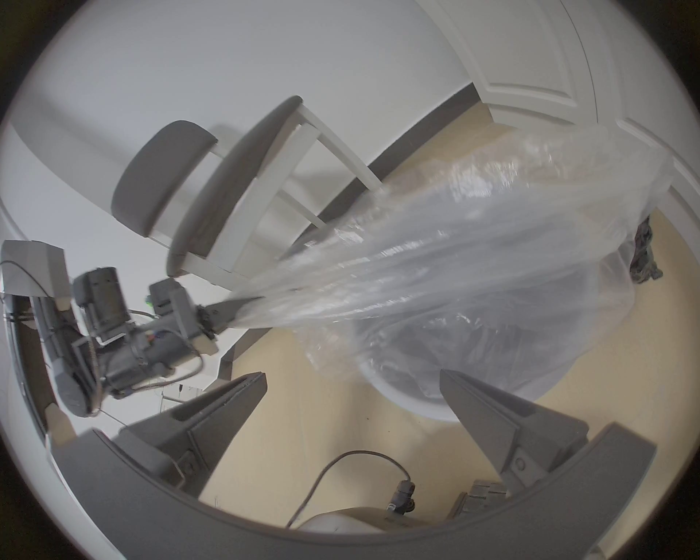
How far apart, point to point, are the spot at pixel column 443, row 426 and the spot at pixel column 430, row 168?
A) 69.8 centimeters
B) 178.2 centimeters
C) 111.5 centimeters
A
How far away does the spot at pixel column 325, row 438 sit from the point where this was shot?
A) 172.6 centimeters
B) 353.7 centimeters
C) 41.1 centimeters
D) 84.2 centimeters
C
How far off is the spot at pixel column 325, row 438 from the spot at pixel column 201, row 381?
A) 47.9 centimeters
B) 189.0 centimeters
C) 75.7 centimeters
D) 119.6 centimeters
D
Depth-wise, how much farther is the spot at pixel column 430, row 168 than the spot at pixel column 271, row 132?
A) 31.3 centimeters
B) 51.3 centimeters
A
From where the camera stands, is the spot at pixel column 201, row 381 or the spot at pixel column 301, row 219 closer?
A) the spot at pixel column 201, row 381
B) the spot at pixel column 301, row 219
B
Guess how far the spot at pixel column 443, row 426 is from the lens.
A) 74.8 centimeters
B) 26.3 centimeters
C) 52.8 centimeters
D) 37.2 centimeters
B
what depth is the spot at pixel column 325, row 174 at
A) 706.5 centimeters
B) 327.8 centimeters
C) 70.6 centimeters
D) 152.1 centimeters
C
